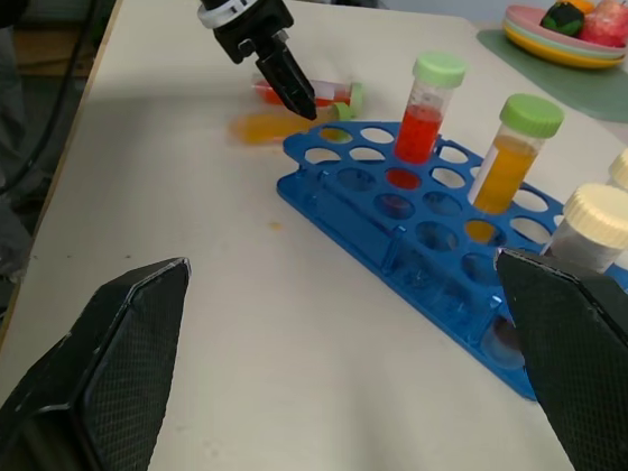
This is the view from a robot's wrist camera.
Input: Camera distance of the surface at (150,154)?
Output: About 374 millimeters.
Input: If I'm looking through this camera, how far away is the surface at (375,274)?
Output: About 306 millimeters.
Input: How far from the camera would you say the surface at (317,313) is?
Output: About 276 millimeters.
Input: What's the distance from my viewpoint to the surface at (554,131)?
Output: About 258 millimeters.
